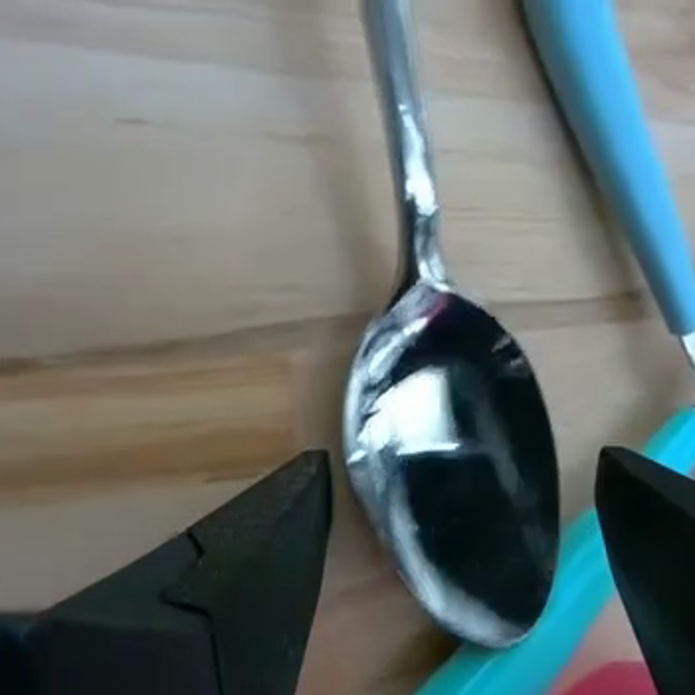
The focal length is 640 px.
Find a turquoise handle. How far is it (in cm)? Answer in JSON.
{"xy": [630, 179], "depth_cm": 12.5}
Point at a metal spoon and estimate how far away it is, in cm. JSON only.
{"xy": [450, 454], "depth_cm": 10.5}
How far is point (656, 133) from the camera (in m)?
0.139
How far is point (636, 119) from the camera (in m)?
0.123
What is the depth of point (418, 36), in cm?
11.0
